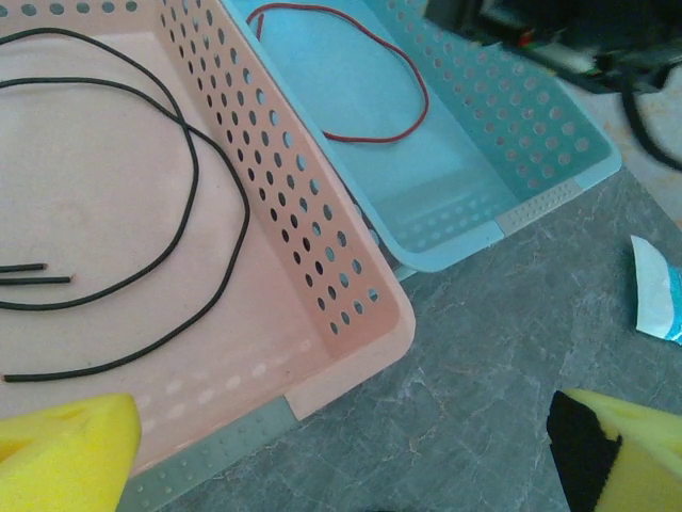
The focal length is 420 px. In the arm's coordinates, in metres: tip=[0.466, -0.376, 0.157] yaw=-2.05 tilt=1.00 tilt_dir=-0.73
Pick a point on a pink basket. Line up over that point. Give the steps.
Pink basket: pixel (313, 315)
Where the gripper would land: (285, 436)
Error right in the picture ≈ 0.029 m
Error up in the picture ≈ 0.072 m
Picture right, in the arm's axes = (cos(yaw), sin(yaw)) = (cos(-2.05), sin(-2.05)) = (-0.461, -0.887)
Picture up, in the arm's axes = (-sin(yaw), cos(yaw)) = (0.887, -0.461)
Move = error right · picture right + error up · picture up = 0.029 · (-0.461, -0.887) + 0.072 · (0.887, -0.461) = (0.050, -0.059) m
New position = tip + move = (0.466, -0.376) + (0.050, -0.059) = (0.516, -0.435) m
Length of the move = √(0.050² + (-0.059)²) = 0.077 m
Lined up before the move (within 0.02 m)? 0.077 ≥ 0.02, so no
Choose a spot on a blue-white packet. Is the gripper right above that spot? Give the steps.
Blue-white packet: pixel (659, 280)
Where the gripper would land: (285, 436)
Error right in the picture ≈ 0.322 m
Error up in the picture ≈ 0.133 m
Picture right, in the arm's axes = (cos(yaw), sin(yaw)) = (cos(-2.05), sin(-2.05)) = (-0.461, -0.887)
Picture up, in the arm's axes = (-sin(yaw), cos(yaw)) = (0.887, -0.461)
Move = error right · picture right + error up · picture up = 0.322 · (-0.461, -0.887) + 0.133 · (0.887, -0.461) = (-0.030, -0.347) m
New position = tip + move = (0.466, -0.376) + (-0.030, -0.347) = (0.436, -0.723) m
Length of the move = √((-0.030)² + (-0.347)²) = 0.348 m
Lined up (within 0.02 m)? 0.348 ≥ 0.02, so no
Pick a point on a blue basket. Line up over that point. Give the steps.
Blue basket: pixel (505, 148)
Where the gripper would land: (285, 436)
Error right in the picture ≈ 0.183 m
Error up in the picture ≈ 0.227 m
Picture right, in the arm's axes = (cos(yaw), sin(yaw)) = (cos(-2.05), sin(-2.05)) = (-0.461, -0.887)
Picture up, in the arm's axes = (-sin(yaw), cos(yaw)) = (0.887, -0.461)
Move = error right · picture right + error up · picture up = 0.183 · (-0.461, -0.887) + 0.227 · (0.887, -0.461) = (0.117, -0.267) m
New position = tip + move = (0.466, -0.376) + (0.117, -0.267) = (0.583, -0.643) m
Length of the move = √(0.117² + (-0.267)²) = 0.292 m
Lined up before the move (within 0.02 m)? 0.292 ≥ 0.02, so no
